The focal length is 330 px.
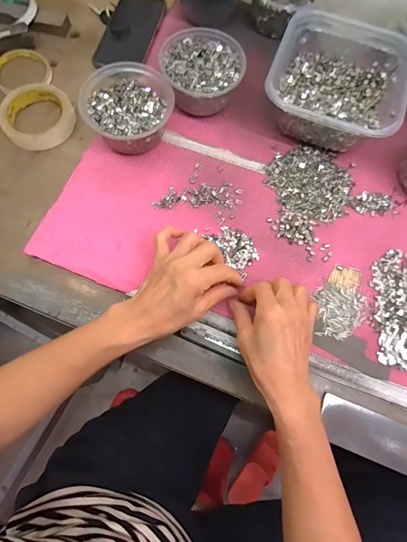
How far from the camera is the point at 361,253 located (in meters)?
0.423

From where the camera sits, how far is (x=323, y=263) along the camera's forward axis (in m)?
0.417

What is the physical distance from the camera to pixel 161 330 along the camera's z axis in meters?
0.335

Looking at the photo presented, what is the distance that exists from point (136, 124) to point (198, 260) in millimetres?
202

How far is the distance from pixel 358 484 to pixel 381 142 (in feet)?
1.698

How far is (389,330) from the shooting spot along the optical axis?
0.388 m

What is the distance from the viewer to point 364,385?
0.376 m

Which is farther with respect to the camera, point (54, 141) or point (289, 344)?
point (54, 141)

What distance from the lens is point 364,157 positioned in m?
0.462

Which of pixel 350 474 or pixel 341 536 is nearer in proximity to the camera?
pixel 341 536

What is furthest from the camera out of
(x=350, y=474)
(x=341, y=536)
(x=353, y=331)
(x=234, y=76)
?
(x=350, y=474)

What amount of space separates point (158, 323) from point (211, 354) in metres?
0.093

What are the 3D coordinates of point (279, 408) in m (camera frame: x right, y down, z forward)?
(0.071, 0.127, 0.303)

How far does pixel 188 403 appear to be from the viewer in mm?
591

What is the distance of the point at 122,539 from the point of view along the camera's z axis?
13.75 inches

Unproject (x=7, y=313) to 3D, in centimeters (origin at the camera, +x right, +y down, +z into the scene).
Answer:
(-57.4, 12.3, 95.8)

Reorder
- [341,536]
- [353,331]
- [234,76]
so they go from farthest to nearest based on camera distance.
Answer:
[234,76], [353,331], [341,536]

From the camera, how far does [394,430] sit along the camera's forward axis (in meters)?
0.364

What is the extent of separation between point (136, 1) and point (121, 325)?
0.615 metres

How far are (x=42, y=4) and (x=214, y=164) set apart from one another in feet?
1.272

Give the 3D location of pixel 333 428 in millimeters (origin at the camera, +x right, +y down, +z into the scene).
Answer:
(144, 175, 362)

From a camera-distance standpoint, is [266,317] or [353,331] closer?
[266,317]

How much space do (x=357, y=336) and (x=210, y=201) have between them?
0.248m
